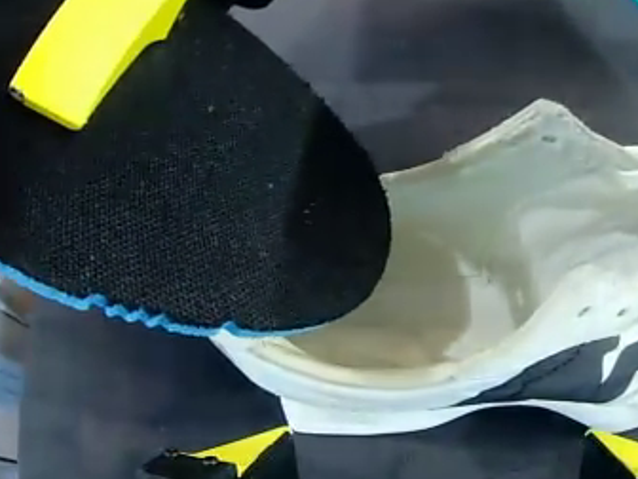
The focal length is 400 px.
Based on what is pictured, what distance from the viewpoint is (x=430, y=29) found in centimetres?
33.9

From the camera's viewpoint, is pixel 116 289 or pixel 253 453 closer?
pixel 116 289

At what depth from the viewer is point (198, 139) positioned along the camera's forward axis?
0.085 meters

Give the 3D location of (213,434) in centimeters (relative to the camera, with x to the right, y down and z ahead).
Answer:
(-6.4, 10.1, 19.6)

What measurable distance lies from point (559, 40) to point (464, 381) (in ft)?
1.172

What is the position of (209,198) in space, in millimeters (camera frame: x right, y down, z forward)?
(-23, -9, 81)

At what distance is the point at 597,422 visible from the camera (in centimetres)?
13.5

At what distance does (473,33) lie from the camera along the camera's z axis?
1.063 ft

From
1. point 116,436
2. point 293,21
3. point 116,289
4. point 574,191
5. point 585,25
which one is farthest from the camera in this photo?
point 293,21

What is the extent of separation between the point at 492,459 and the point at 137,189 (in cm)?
17.7

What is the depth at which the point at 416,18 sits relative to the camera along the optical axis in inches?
14.02

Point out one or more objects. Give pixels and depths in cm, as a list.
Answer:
- shoe (564, 282): 8.3 cm
- insole (128, 185): 7.1 cm

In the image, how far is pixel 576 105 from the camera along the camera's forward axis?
250 millimetres

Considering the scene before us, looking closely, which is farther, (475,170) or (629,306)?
(475,170)

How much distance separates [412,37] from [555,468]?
14.18 inches

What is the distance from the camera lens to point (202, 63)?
0.095 m

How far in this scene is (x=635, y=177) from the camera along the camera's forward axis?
0.100 metres

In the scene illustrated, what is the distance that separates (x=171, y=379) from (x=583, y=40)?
17.48 inches
